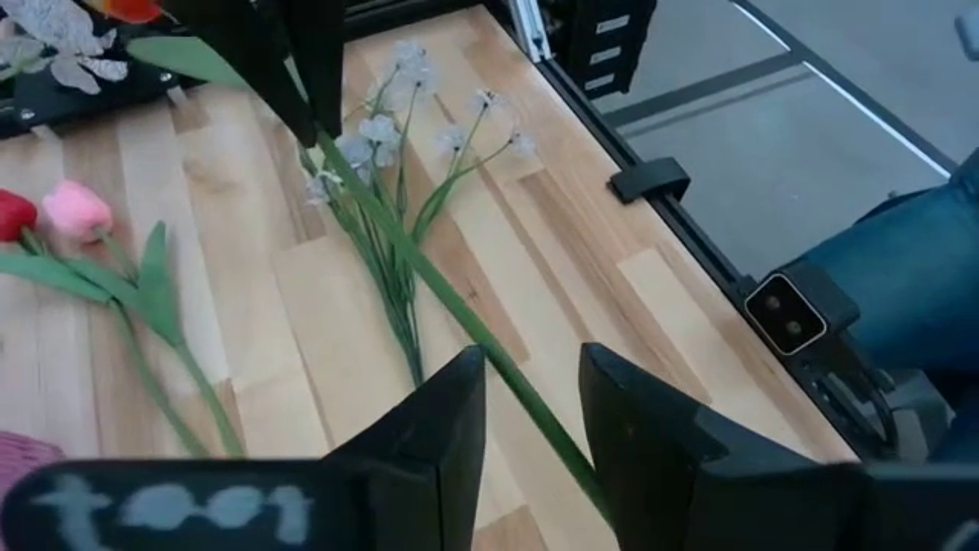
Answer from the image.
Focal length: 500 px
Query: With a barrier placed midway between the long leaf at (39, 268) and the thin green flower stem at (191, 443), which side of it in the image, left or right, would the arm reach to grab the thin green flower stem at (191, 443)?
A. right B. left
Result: A
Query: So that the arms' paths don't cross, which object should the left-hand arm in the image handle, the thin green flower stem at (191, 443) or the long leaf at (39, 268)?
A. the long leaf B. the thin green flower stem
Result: A
